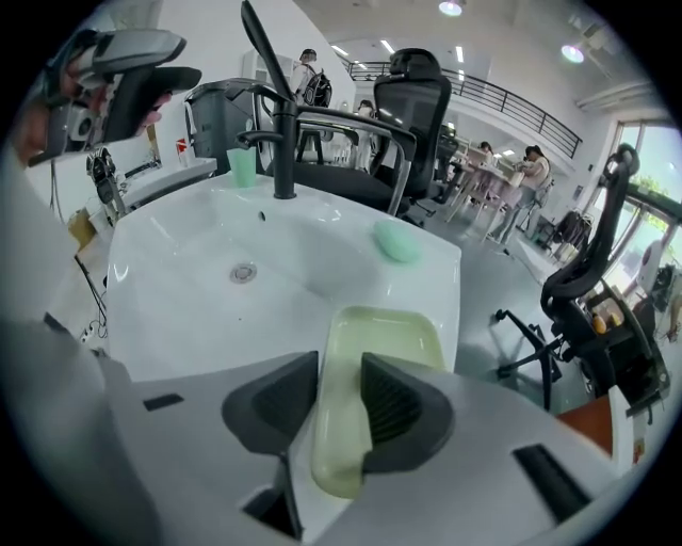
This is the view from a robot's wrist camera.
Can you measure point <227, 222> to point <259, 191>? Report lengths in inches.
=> 5.1
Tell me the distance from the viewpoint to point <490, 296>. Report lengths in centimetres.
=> 91.4
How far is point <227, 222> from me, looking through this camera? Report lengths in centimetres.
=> 35.4
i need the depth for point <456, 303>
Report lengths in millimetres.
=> 163
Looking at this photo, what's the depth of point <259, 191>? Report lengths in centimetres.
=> 31.8
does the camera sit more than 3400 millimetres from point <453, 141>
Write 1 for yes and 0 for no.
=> 0
